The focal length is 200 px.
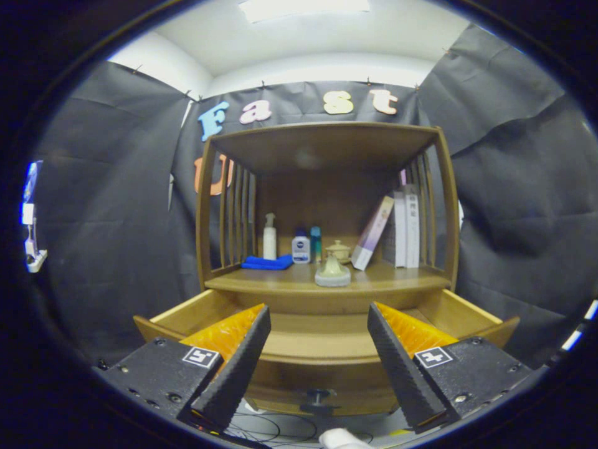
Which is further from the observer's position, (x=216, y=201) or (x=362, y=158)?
(x=216, y=201)

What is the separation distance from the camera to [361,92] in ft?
3.50

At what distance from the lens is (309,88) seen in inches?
44.49

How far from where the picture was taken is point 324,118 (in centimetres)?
108.3

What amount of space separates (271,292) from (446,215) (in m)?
0.40

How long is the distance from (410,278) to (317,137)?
0.43 m

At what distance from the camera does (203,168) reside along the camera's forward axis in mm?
409

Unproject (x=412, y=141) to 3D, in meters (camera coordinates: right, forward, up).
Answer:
(0.269, 0.390, 0.237)

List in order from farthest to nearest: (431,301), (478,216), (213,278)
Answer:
(478,216) → (213,278) → (431,301)

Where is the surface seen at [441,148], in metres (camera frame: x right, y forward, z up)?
(0.303, 0.323, 0.196)

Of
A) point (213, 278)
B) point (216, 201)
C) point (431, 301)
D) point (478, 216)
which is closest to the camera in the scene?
point (431, 301)

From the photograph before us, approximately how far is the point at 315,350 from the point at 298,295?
12.5 cm

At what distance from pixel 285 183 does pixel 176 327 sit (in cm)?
63.0

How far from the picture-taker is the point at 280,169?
0.67 meters

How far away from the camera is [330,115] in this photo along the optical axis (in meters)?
1.08

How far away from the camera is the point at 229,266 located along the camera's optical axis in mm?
512

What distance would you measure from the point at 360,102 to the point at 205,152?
45.87 inches

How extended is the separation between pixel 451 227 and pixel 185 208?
1317 mm

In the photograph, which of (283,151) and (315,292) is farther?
(283,151)

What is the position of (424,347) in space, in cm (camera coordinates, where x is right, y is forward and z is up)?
(6.2, 6.8, -7.3)

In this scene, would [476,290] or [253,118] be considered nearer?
[476,290]

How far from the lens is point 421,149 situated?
424 millimetres

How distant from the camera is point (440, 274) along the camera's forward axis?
13.79 inches
